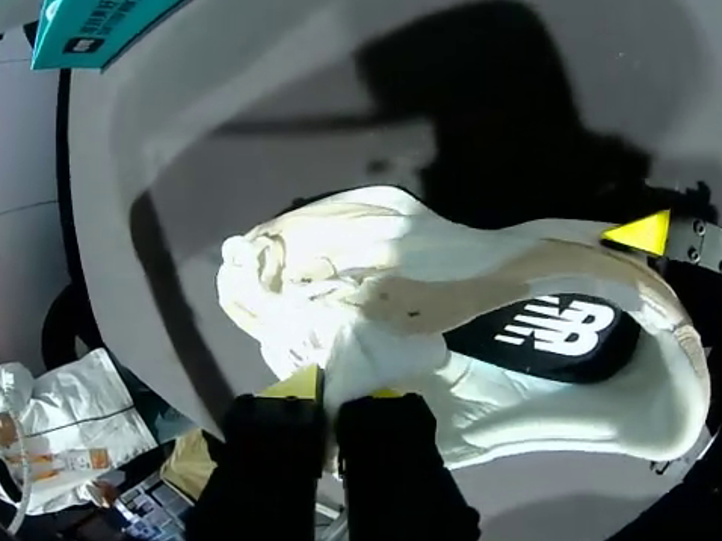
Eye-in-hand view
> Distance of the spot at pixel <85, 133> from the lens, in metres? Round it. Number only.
0.40
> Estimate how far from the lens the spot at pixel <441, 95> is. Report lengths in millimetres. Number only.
161
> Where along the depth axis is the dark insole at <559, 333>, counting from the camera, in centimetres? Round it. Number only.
13
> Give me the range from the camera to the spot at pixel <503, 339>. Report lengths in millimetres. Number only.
150
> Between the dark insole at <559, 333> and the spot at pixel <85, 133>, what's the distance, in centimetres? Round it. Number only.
73
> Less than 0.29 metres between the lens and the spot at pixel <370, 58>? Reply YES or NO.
YES
